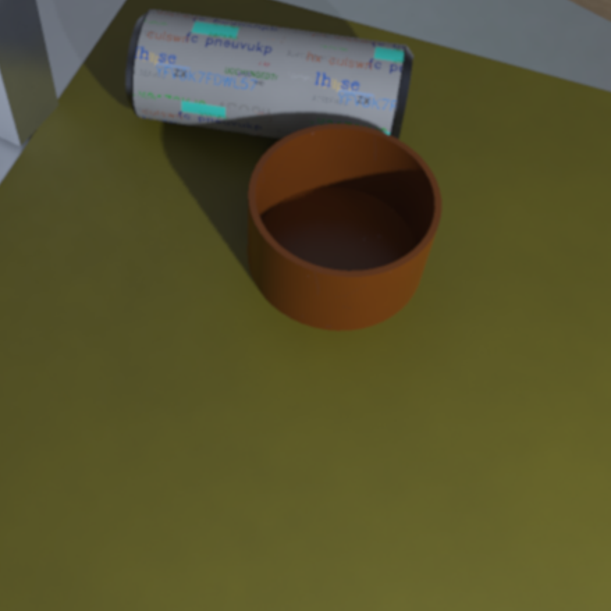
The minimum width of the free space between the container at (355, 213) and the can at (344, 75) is 1 cm.
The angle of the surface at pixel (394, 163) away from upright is 0°.
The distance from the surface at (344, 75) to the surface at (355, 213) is 7 cm.
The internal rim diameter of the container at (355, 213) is 8 cm.
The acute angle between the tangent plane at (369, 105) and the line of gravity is 38°.
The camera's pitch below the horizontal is 58°.
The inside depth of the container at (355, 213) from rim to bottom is 4 cm.
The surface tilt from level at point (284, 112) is 73°.
